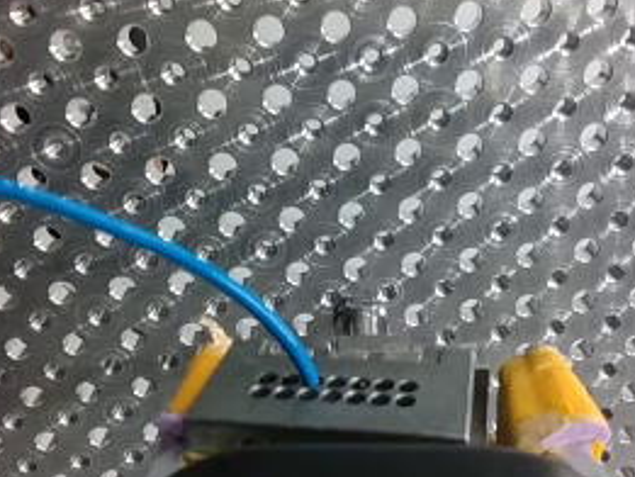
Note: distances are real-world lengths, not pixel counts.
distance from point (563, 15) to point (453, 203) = 7 centimeters
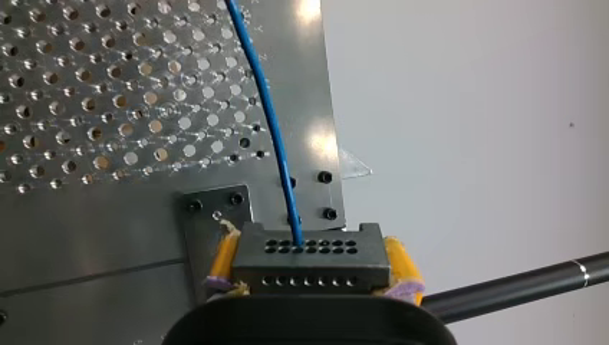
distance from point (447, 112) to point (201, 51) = 21 centimeters
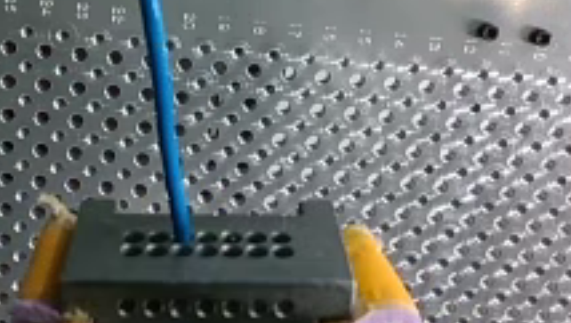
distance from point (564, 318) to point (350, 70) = 22 centimeters
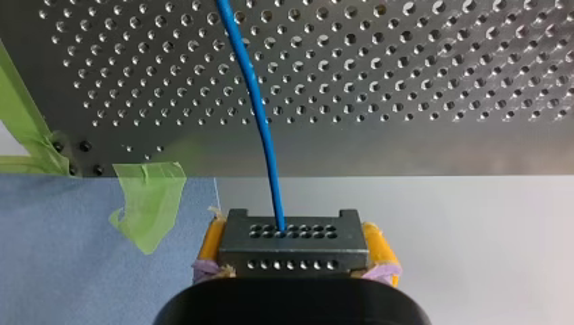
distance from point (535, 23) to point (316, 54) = 15 centimeters
